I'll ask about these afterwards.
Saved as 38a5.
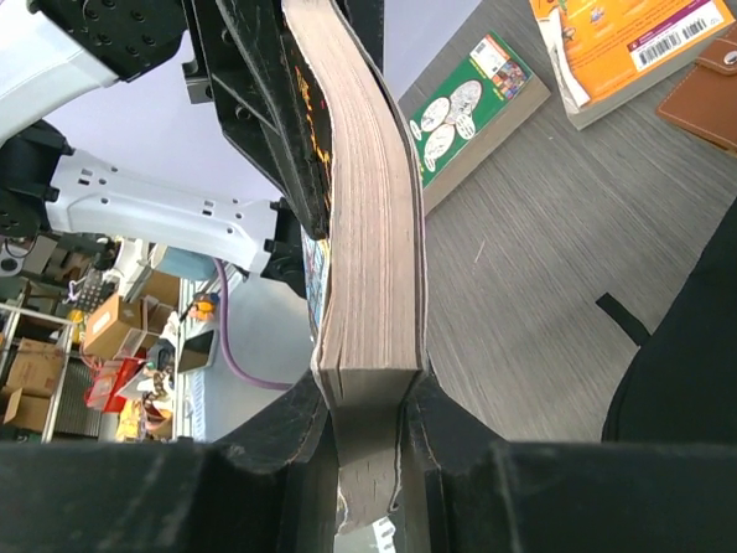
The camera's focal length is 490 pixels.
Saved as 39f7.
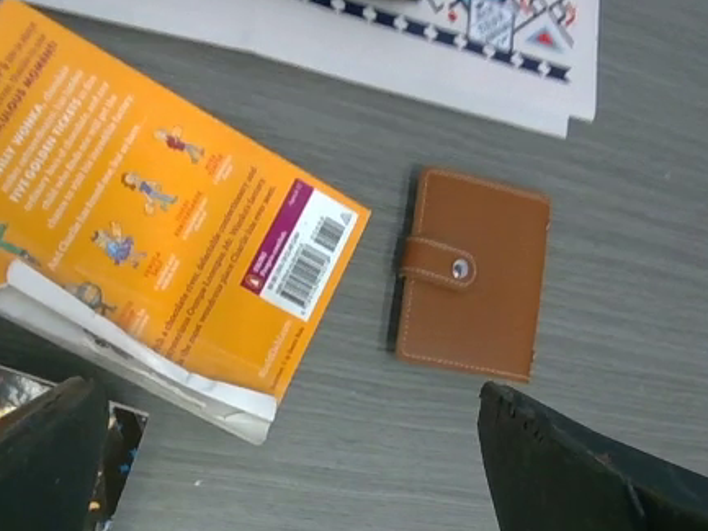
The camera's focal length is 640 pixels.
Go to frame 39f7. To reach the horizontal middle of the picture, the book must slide right.
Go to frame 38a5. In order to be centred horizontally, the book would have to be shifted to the left.
